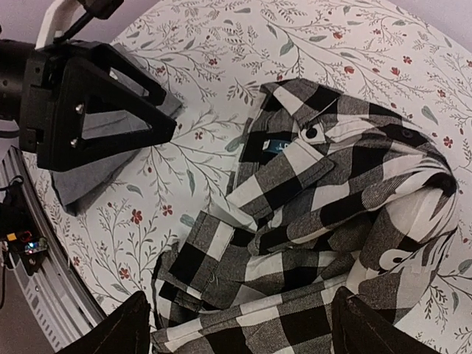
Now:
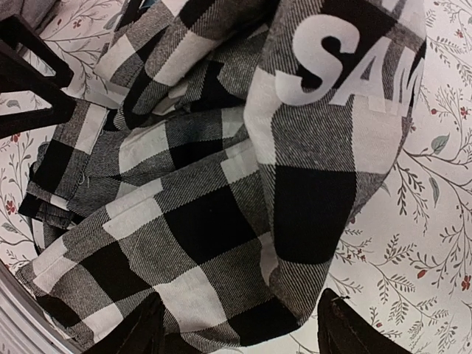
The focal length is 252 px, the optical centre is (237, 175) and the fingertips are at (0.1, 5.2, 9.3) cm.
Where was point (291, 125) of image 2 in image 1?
[368, 286]
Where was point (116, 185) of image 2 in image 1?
[237, 286]
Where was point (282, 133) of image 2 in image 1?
[363, 291]
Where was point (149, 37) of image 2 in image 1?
[275, 184]
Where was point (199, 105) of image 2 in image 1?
[310, 249]
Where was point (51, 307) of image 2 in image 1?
out of view
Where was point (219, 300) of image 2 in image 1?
out of view
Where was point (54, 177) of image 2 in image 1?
[189, 273]
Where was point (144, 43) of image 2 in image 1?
[270, 188]
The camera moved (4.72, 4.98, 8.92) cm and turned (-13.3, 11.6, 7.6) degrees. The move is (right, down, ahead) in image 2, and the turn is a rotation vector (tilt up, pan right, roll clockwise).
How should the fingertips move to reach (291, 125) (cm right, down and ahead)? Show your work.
Same point in image 1: (368, 286)
Lens distortion: too large to triangulate
Depth by eye ≈ 9.2 cm
Right of the camera = (x - centre x) × depth / focal length = (291 - 237) × 9.2 / 252 = 2.0 cm
Down from the camera = (y - centre y) × depth / focal length = (125 - 175) × 9.2 / 252 = -1.8 cm
From the fingertips = (right, down, depth) - fingertips = (2.0, -1.8, 9.2) - (0.1, 5.2, 9.3) = (1.9, -7.0, -0.1) cm
Is that point where the fingertips would close? no
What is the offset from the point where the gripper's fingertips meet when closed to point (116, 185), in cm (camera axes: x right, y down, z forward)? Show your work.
Same point in image 1: (237, 286)
Lens distortion: too large to triangulate
Depth by eye ≈ 16.0 cm
Right of the camera ≈ -8.4 cm
Down from the camera ≈ 0.7 cm
From the fingertips = (right, down, depth) - fingertips = (-8.4, 0.7, 16.0) - (0.1, 5.2, 9.3) = (-8.5, -4.5, 6.7) cm
Is that point where the fingertips would close? no
